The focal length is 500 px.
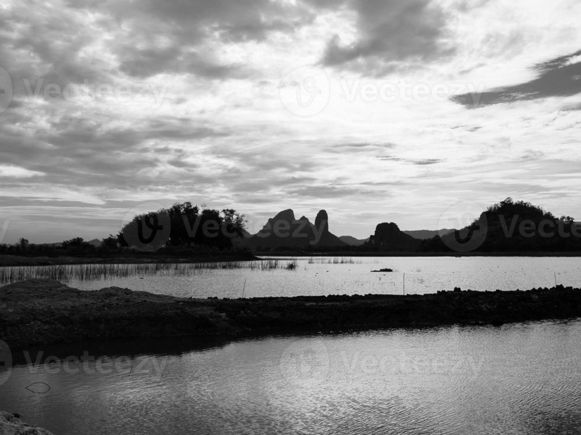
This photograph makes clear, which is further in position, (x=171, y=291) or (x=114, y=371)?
(x=171, y=291)

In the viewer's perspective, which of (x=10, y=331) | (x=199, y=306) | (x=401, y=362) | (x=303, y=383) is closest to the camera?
(x=303, y=383)

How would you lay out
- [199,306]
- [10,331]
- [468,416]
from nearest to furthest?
[468,416]
[10,331]
[199,306]

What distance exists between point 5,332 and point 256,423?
10272mm

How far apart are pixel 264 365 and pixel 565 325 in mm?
12591

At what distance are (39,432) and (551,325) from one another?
17.8 m

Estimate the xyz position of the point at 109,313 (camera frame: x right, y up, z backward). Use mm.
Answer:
(-5893, -3218, -17199)

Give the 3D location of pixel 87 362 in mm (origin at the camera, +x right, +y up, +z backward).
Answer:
(-4995, -3637, -13006)

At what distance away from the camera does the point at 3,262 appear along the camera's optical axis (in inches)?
2161

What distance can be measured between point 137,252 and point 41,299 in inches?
2376

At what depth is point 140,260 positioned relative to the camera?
210 feet

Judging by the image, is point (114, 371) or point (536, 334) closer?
point (114, 371)

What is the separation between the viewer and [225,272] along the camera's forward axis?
174 feet

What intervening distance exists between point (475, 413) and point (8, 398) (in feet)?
28.0

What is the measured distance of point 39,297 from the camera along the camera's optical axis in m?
19.3

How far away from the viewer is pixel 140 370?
12.0m

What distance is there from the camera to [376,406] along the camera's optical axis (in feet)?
28.8

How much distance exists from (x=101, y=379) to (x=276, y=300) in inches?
438

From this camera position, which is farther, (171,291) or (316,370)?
(171,291)

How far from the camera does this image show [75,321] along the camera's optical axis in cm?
1652

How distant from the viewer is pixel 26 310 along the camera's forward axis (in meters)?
16.8

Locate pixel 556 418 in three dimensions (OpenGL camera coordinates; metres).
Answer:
(4.44, -3.35, -7.82)

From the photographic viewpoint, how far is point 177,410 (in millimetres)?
8773
